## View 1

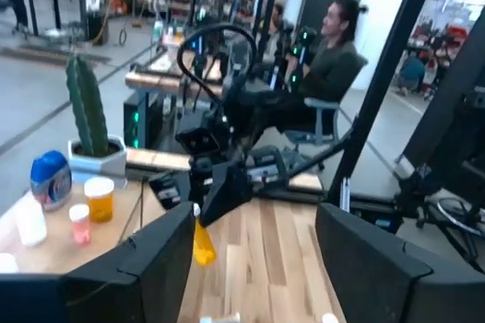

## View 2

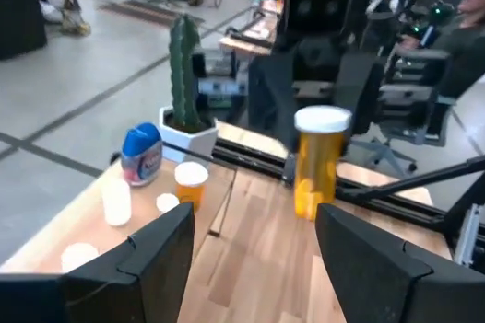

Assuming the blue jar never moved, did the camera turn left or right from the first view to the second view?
left
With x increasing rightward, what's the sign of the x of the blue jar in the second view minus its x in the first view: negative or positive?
positive
